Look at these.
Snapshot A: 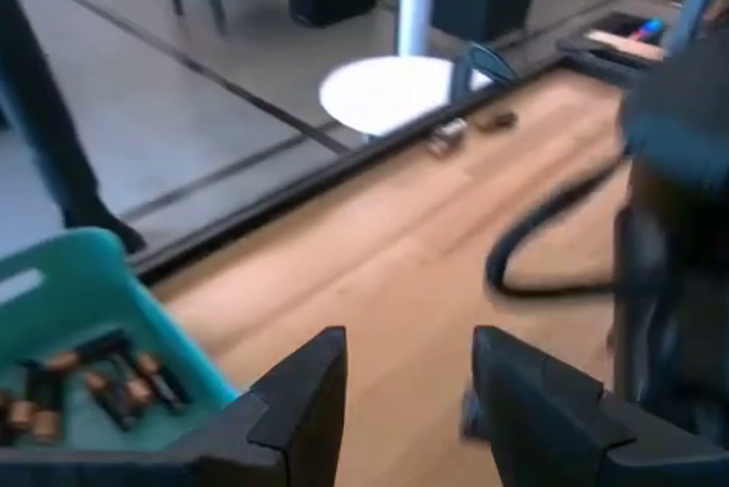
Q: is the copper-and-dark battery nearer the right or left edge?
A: left
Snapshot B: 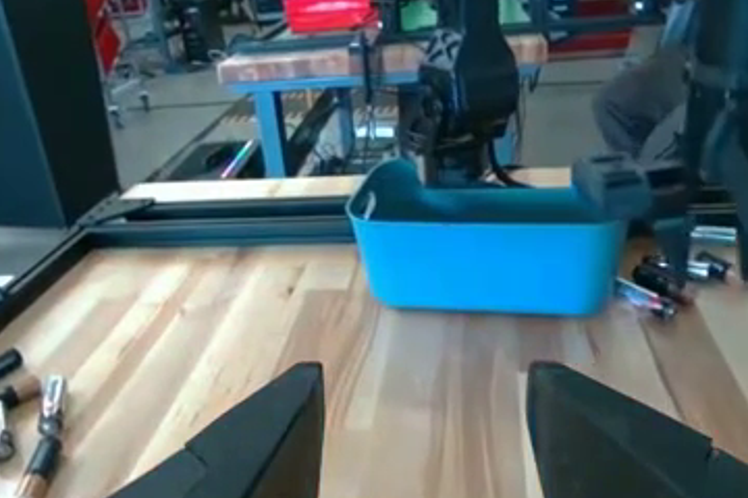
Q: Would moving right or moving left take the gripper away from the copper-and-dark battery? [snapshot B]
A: right
